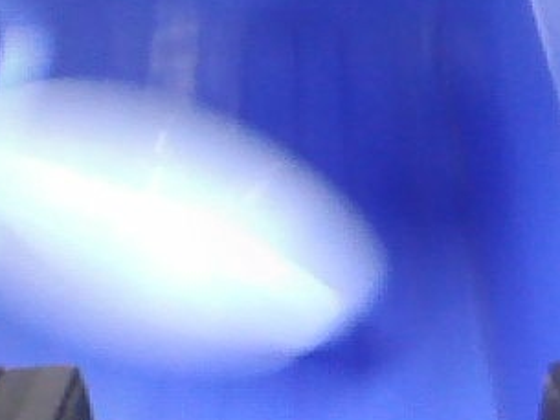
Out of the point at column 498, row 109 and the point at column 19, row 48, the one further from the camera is the point at column 19, row 48.
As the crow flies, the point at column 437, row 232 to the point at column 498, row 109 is 3.6 inches.
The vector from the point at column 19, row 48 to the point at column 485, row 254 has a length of 13.2 inches.
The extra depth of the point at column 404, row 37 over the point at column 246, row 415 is 6.3 inches.
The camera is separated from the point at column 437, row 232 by 18.8 inches.
